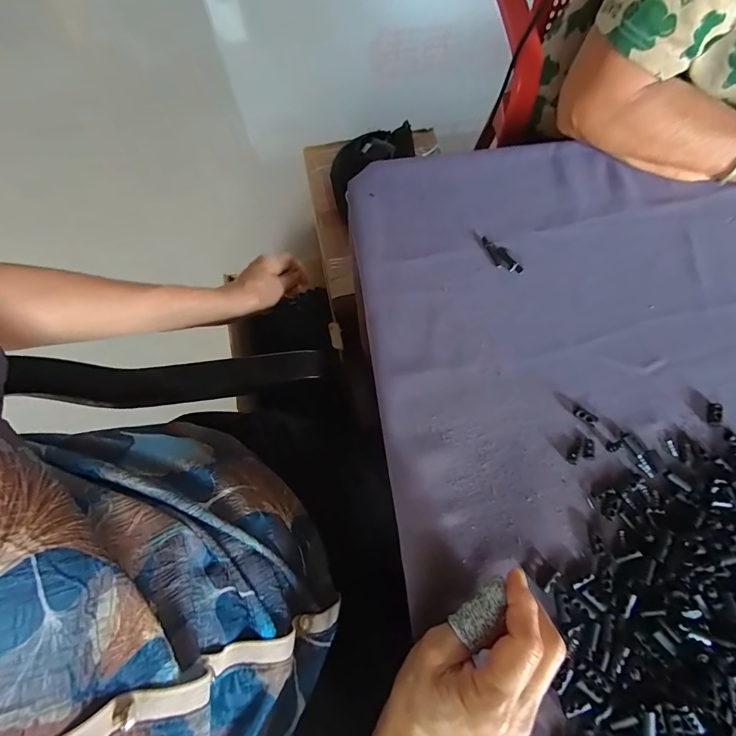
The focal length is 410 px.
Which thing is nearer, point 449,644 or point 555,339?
point 449,644

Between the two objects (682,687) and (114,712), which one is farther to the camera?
(682,687)

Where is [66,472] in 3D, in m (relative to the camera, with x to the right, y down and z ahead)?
(-0.190, 0.066, 0.255)

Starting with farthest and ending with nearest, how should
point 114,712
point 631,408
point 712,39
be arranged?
1. point 712,39
2. point 631,408
3. point 114,712

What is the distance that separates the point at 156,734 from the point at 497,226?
0.455 metres

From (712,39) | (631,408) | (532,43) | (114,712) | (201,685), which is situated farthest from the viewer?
(532,43)

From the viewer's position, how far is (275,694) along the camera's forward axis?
0.858ft

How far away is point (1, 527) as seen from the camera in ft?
0.544

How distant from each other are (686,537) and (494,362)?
188 millimetres

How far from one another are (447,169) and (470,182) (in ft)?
0.095

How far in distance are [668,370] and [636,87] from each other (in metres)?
0.271

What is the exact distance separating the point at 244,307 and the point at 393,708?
36.9 cm

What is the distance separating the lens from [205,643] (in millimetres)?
250

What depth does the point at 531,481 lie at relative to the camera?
32.8 cm

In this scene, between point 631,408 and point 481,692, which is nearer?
point 481,692

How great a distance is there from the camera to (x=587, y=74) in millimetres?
405

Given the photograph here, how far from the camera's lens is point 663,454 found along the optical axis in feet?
1.090

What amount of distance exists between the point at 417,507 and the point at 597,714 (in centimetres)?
17.3

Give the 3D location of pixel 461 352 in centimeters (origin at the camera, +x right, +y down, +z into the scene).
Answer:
(8.5, -1.4, 36.5)

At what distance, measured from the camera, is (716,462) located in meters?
0.327

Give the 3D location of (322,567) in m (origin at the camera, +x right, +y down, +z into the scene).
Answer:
(-0.041, 0.180, 0.365)

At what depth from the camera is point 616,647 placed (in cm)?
28.1

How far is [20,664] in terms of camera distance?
6.19 inches
